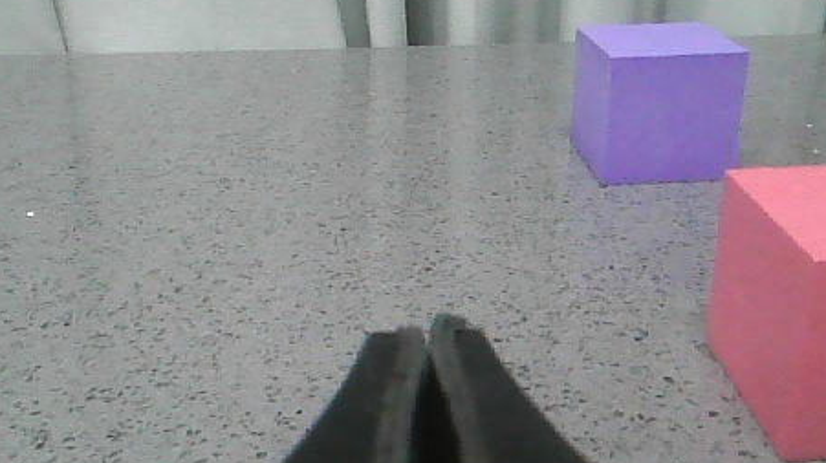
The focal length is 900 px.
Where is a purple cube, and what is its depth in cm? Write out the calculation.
Pixel: (660, 85)
Opposite edges: (574, 103), (742, 103)
Apparent span = 742 − 574 = 168 px
Real span ≈ 7.9 cm
Depth = focal length × real span / apparent span = 900 × 7.9 / 168 = 42.3 cm
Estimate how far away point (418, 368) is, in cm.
10.7
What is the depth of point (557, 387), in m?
0.263
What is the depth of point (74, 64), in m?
0.607
